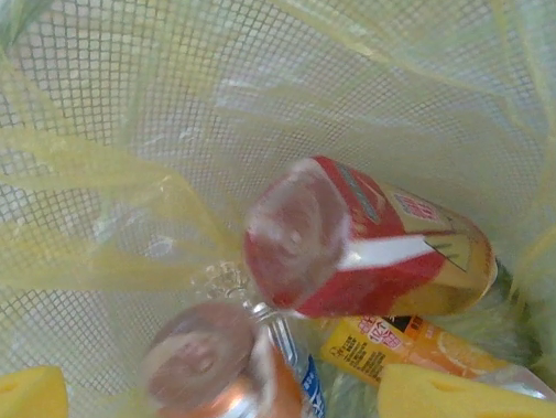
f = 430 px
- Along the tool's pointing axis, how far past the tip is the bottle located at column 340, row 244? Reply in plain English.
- 9.5 cm along the approach axis.
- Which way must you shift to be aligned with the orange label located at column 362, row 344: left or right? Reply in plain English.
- Right, I think.
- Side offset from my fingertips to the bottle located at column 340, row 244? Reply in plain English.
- Looks like 5.2 cm to the right.
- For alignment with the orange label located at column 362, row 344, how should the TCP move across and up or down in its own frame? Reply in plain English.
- Move the gripper 9.0 cm to the right and 11.3 cm down.
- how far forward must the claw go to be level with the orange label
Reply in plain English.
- I'd say 14.1 cm.
